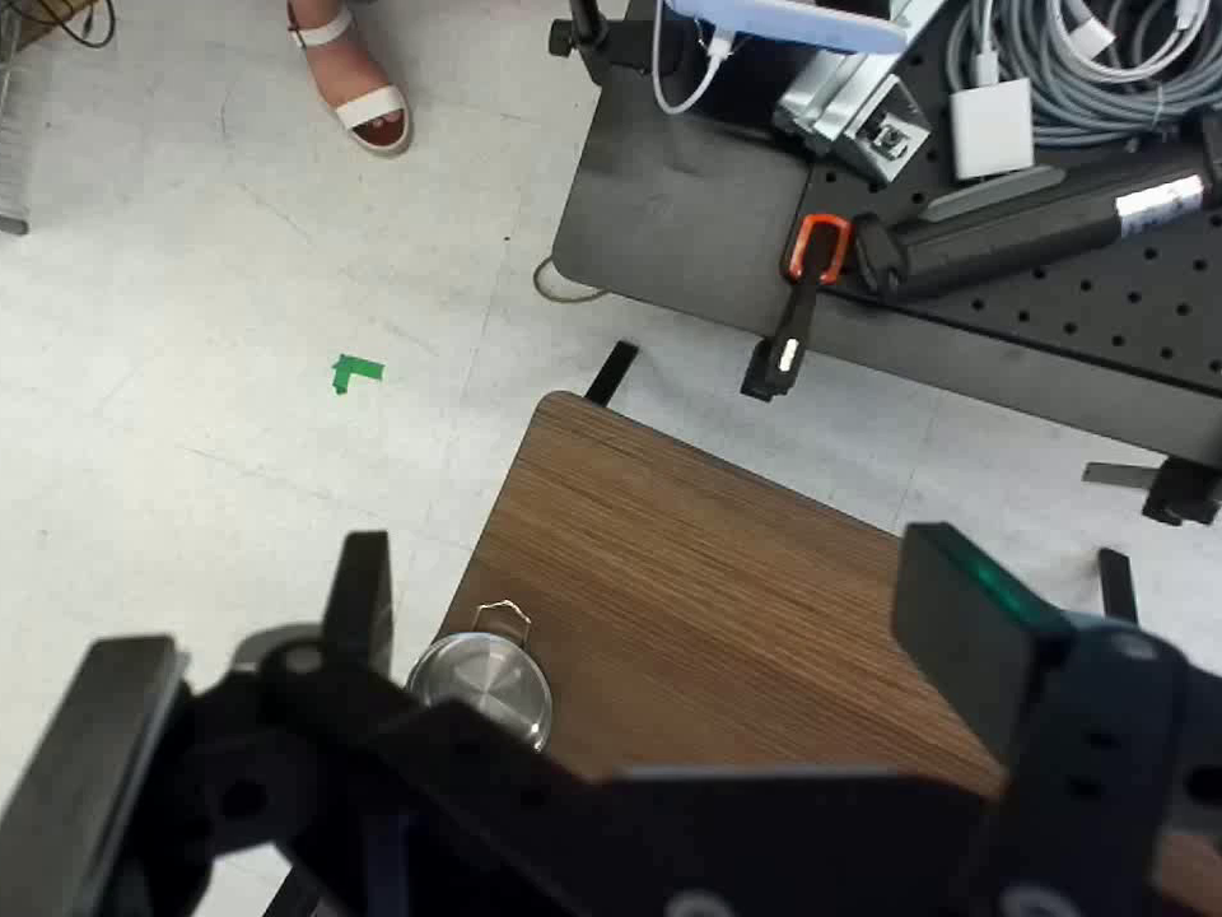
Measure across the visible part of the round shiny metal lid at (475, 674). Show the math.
Physical size ≈ 9.5 cm
Opposite edges: (424, 653), (551, 706)
Apparent size = √((551 - 424)² + (706 - 653)²) = 138 px
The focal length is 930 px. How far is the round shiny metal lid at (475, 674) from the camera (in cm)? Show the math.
Distance from the camera = focal length · physical size / apparent size = 930 · 9.5 / 138 = 64.0 cm
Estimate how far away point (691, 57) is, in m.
0.574
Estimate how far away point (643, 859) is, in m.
0.078
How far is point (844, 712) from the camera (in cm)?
59.9
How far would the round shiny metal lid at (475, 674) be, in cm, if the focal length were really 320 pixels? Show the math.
Distance from the camera = focal length · physical size / apparent size = 320 · 9.5 / 138 = 22.0 cm
